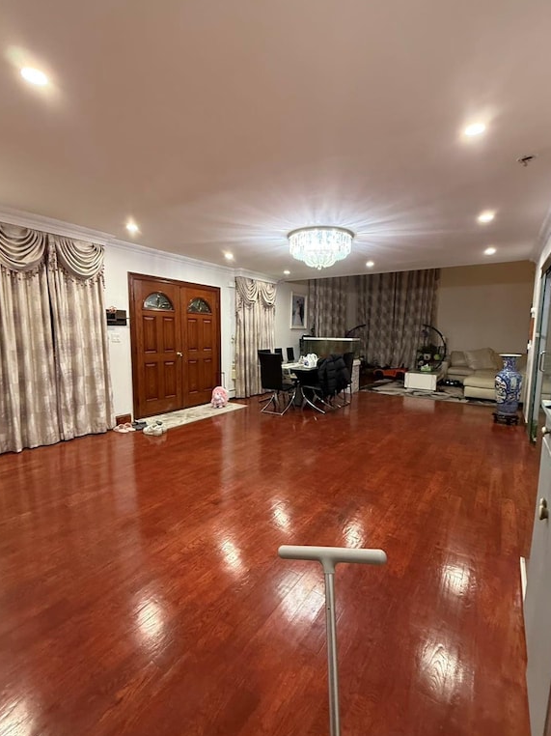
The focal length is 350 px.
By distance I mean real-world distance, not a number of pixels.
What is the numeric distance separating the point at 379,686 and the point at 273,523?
3.88 feet

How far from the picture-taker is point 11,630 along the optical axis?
5.17ft

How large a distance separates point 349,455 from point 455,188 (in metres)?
2.66

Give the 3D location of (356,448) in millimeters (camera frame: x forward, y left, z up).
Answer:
(3955, -936, -931)

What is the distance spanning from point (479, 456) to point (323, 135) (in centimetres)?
344

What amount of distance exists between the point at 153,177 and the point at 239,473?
8.53ft

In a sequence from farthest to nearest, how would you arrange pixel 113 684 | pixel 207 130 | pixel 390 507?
1. pixel 390 507
2. pixel 207 130
3. pixel 113 684

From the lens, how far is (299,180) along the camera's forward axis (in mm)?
2683

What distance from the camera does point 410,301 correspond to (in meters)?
9.69

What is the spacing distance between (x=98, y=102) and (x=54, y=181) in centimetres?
134

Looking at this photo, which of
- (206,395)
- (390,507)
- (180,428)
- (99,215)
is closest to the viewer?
(390,507)

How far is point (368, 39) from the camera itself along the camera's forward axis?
1.39 meters

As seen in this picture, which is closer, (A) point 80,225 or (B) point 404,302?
(A) point 80,225

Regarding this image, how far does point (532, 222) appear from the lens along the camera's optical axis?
3630 millimetres

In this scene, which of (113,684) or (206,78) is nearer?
(113,684)

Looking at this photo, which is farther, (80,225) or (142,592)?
(80,225)

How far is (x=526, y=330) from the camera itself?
331 inches

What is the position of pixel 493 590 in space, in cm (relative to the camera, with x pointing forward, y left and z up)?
(180, -116, -118)

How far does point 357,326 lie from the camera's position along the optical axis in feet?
34.4

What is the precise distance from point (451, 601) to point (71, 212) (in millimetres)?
4462

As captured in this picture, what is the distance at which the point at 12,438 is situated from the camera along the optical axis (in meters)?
3.72

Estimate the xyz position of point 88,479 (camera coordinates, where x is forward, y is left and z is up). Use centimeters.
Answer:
(314, 169, -101)

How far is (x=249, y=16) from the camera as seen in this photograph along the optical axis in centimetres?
131
